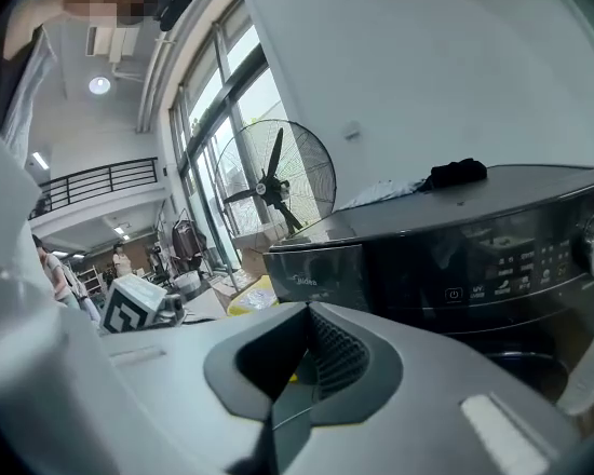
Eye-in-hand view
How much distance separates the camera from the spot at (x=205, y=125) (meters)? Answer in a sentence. Along the camera's viewing axis, the spot at (x=205, y=125) is 2.100 m out.
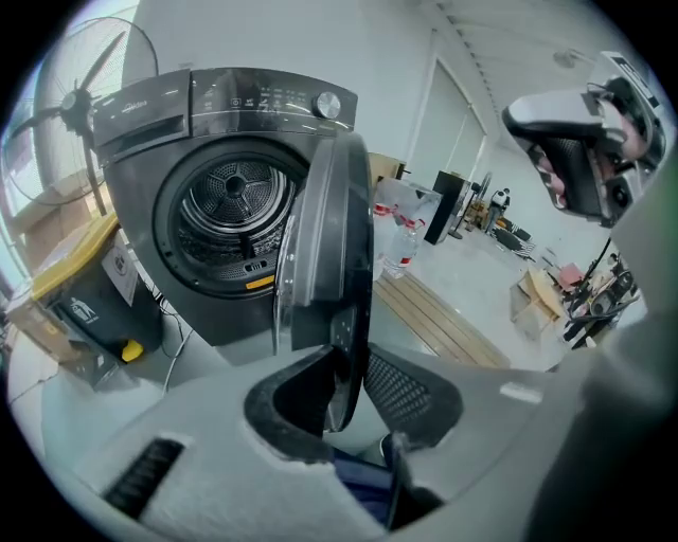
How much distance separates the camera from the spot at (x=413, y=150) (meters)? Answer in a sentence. Along the camera's viewing axis, the spot at (x=413, y=150) is 1.534 m out.
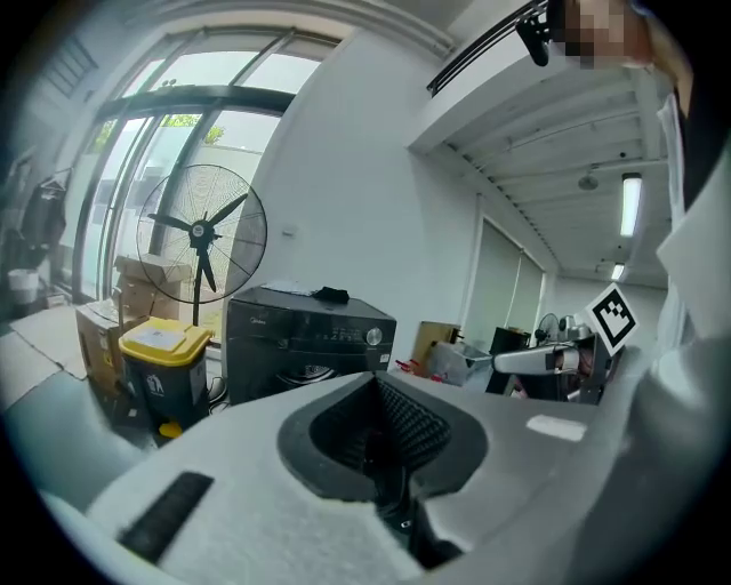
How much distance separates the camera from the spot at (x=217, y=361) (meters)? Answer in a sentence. Along the camera's viewing axis, the spot at (x=217, y=361) is 1.200 m out.
